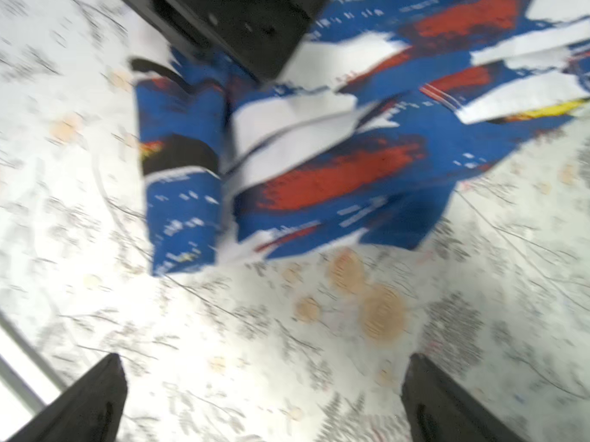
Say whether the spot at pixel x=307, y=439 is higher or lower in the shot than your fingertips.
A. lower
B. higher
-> A
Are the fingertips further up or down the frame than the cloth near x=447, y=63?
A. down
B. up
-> A
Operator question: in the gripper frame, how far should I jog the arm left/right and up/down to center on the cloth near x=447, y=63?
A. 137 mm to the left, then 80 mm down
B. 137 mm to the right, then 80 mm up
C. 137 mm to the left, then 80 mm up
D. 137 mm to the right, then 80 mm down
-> B
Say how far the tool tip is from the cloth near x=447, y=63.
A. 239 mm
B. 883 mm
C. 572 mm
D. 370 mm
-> A
